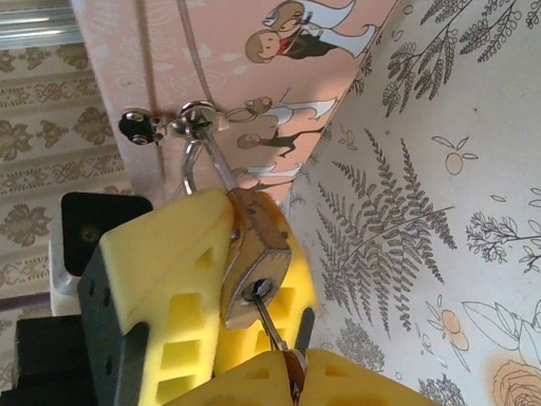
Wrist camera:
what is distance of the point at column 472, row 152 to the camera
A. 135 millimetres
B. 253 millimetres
A. 135 millimetres
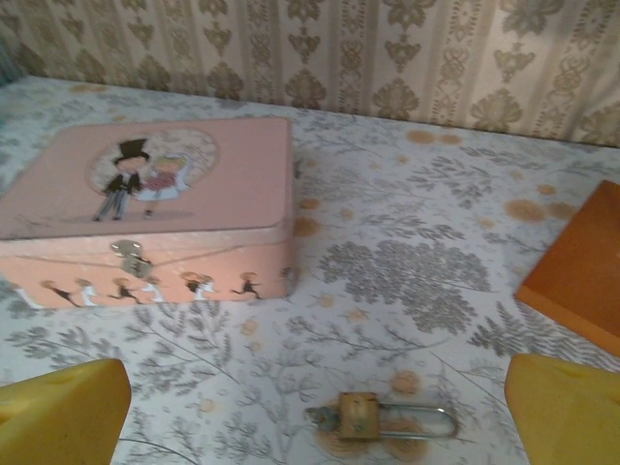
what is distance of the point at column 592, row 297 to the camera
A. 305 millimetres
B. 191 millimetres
A. 305 millimetres
